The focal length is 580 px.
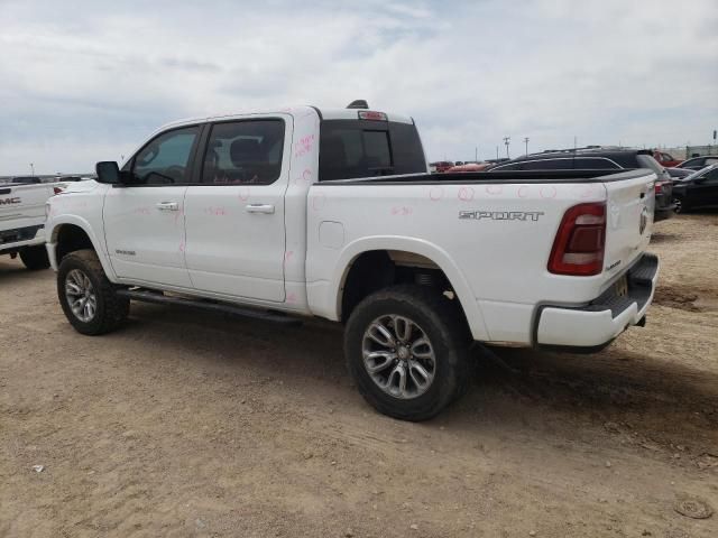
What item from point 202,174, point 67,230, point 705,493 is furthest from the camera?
point 67,230

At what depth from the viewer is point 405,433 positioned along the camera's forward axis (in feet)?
11.7

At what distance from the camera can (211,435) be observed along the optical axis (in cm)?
362

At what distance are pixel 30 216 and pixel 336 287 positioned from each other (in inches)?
288

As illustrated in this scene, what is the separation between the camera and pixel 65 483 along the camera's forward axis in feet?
10.3

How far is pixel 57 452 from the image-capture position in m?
3.48

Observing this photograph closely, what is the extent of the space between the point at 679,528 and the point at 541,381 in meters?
1.68

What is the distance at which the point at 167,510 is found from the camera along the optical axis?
287cm

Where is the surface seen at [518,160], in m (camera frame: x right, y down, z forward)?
(3.41, -2.31, 12.46)

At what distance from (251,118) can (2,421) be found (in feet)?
8.91

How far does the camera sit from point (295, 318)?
4.25 m

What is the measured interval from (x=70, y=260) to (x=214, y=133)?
2225mm

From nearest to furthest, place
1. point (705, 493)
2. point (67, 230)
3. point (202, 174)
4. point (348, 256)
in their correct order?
point (705, 493), point (348, 256), point (202, 174), point (67, 230)

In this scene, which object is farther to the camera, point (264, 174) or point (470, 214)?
point (264, 174)

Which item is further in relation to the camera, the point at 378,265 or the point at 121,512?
the point at 378,265

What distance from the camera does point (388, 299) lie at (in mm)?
3617

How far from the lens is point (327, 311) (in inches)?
155

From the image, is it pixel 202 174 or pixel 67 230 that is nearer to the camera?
pixel 202 174

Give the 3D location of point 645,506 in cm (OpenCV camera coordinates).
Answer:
(137, 113, 278)

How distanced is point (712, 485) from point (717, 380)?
1.48 metres

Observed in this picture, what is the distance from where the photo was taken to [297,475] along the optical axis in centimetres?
315

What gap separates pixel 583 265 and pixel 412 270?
49.7 inches

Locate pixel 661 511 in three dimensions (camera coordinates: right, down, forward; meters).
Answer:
(1.42, 1.14, 2.74)
